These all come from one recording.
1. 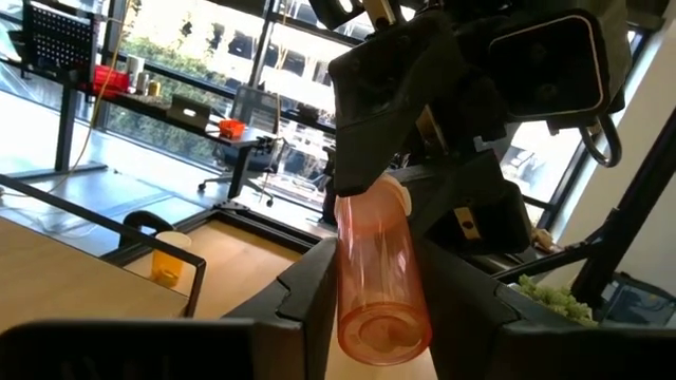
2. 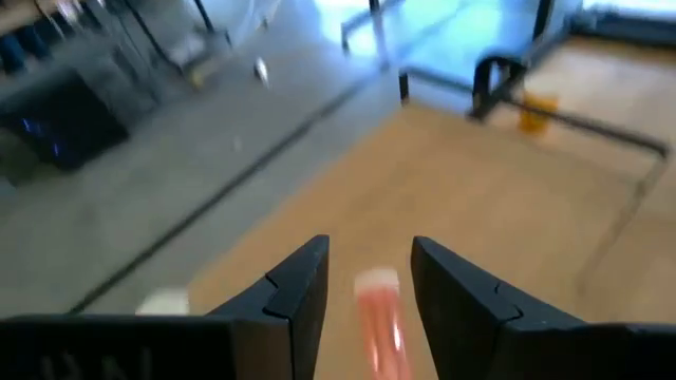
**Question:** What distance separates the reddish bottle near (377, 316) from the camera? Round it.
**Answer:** 21 cm

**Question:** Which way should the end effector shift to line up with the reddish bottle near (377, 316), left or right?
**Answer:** right

